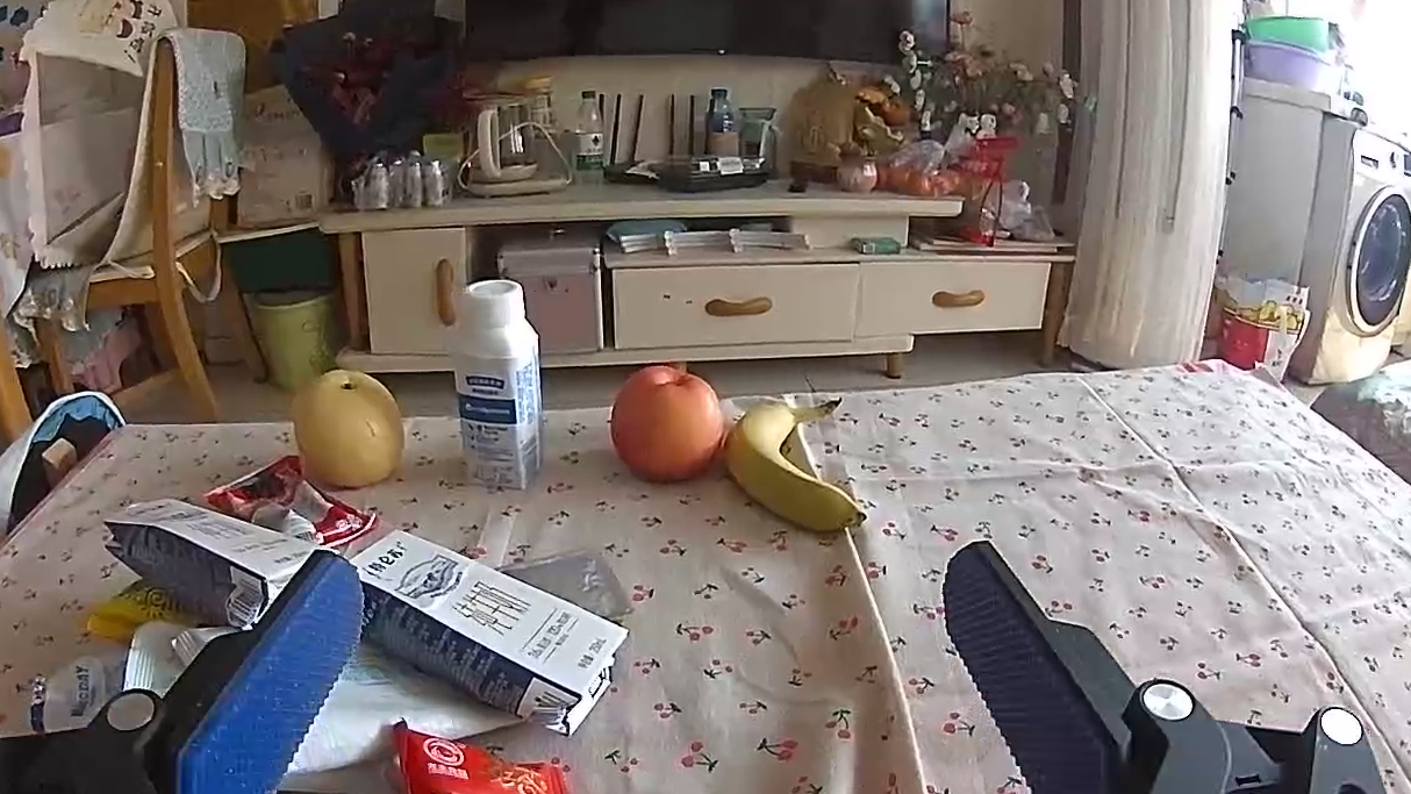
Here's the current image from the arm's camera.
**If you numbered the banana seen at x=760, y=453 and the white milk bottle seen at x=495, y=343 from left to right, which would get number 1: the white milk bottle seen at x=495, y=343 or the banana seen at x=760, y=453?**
the white milk bottle

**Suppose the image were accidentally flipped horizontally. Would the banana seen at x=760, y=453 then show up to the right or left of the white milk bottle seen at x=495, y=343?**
left

